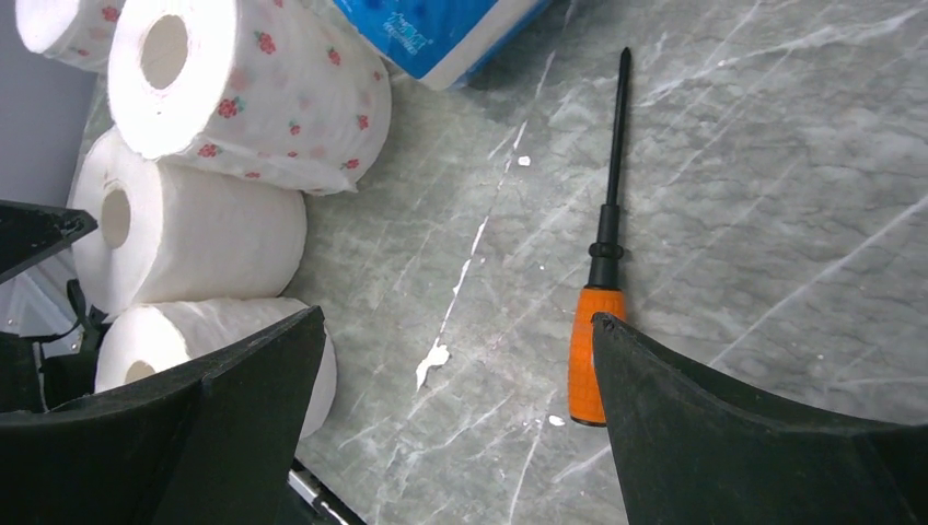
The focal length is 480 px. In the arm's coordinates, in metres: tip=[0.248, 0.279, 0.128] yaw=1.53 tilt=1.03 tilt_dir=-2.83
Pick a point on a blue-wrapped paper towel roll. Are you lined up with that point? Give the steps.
Blue-wrapped paper towel roll: at (439, 37)
Where the gripper would land if lowered straight down: (574, 309)
Offset right in the image: about -0.037 m
Offset up in the image: about 0.124 m
Image right, in the arm's axes = (cos(yaw), sin(yaw)) = (cos(1.53), sin(1.53)) = (0.041, 0.999)
Image up, in the arm's axes = (-sin(yaw), cos(yaw)) = (-0.999, 0.041)
Move = offset right * image right + offset up * image up = -0.037 * (0.041, 0.999) + 0.124 * (-0.999, 0.041) = (-0.125, -0.032) m
New position = tip + move = (0.248, 0.279) + (-0.125, -0.032) = (0.123, 0.247) m
Distance to move = sqrt((-0.125)^2 + (-0.032)^2) = 0.129 m
Lined up (within 0.02 m)? 0.129 >= 0.02, so no
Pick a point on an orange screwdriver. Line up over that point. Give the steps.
Orange screwdriver: at (601, 294)
Where the gripper would land if lowered straight down: (574, 309)
Offset right in the image: about 0.020 m
Offset up in the image: about 0.008 m
Image right, in the arm's axes = (cos(yaw), sin(yaw)) = (cos(1.53), sin(1.53)) = (0.041, 0.999)
Image up, in the arm's axes = (-sin(yaw), cos(yaw)) = (-0.999, 0.041)
Move = offset right * image right + offset up * image up = 0.020 * (0.041, 0.999) + 0.008 * (-0.999, 0.041) = (-0.007, 0.020) m
New position = tip + move = (0.248, 0.279) + (-0.007, 0.020) = (0.241, 0.299) m
Distance to move = sqrt((-0.007)^2 + 0.020^2) = 0.021 m
Lined up already (within 0.02 m)? 0.021 >= 0.02, so no
